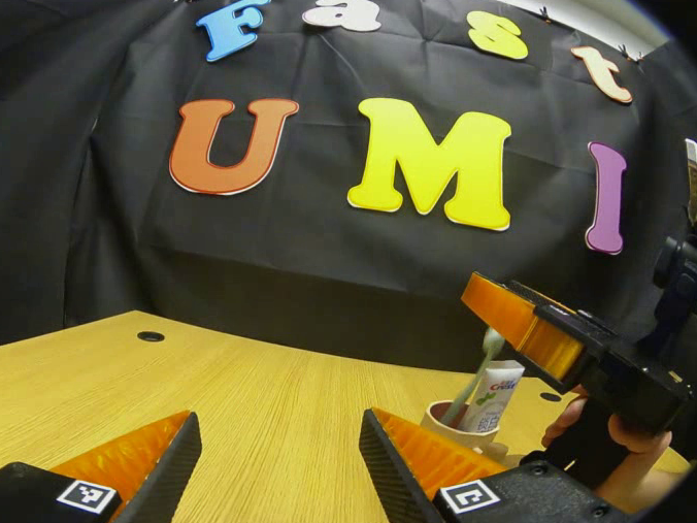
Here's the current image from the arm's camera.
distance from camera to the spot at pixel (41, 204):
48.8 cm
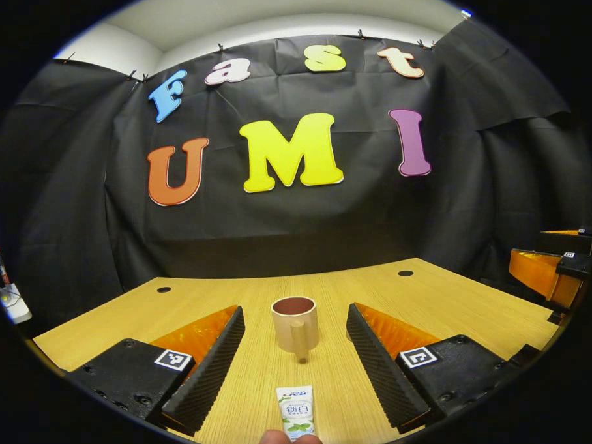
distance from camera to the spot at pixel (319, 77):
69.9 cm
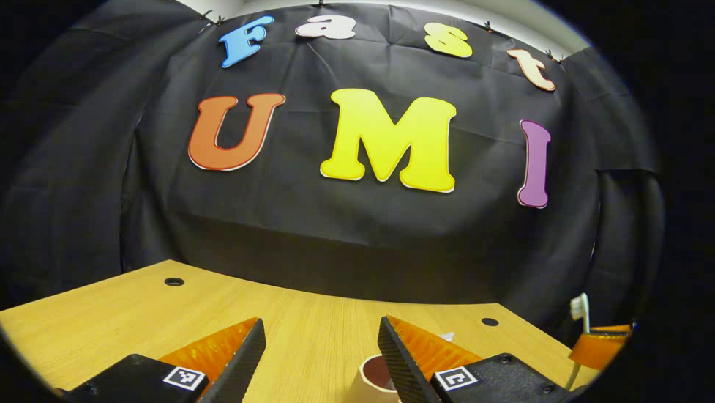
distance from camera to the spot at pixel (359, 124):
60.8 cm
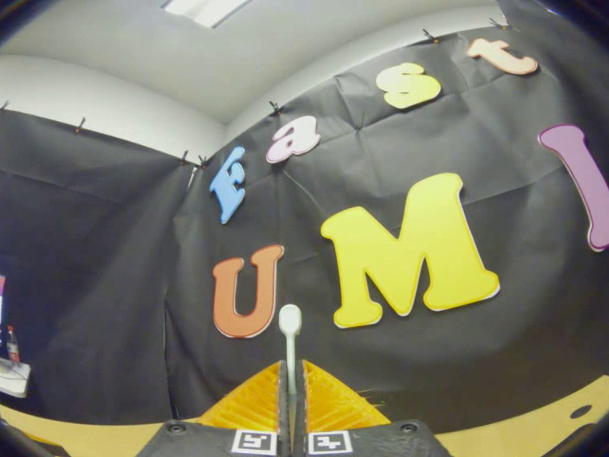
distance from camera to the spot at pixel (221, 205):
112.9 cm
